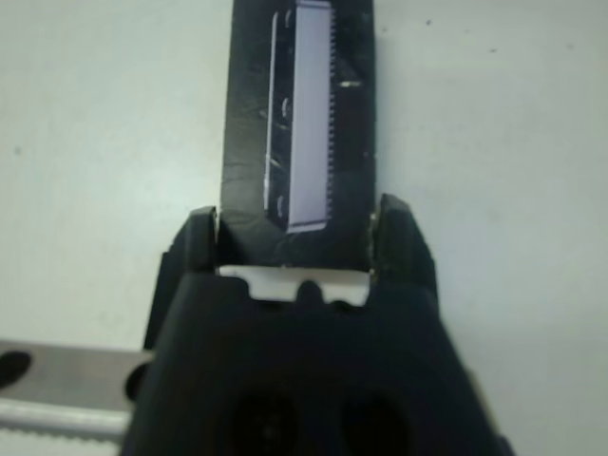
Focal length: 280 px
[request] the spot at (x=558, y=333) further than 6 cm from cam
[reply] Yes
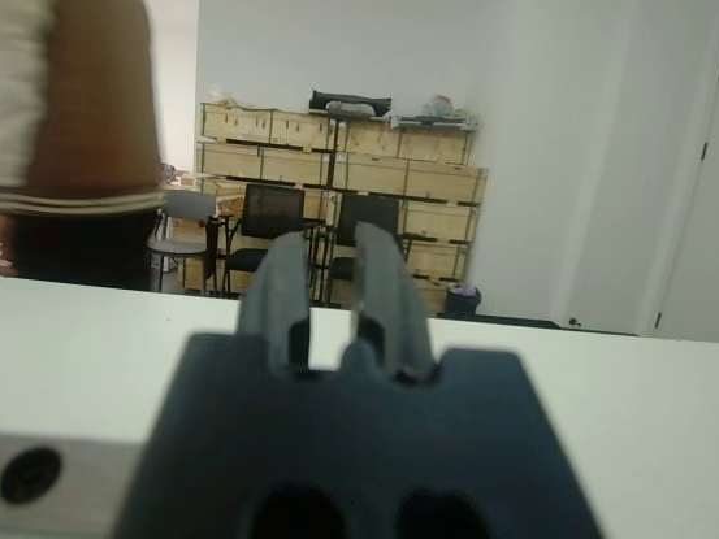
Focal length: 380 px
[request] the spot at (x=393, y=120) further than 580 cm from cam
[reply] No
